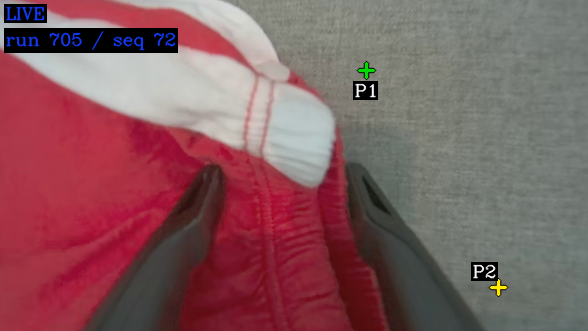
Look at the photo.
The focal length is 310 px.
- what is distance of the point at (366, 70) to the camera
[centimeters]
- 9.6 centimetres
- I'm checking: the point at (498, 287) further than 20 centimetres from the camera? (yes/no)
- No
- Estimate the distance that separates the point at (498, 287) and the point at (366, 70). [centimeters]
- 7.7 centimetres
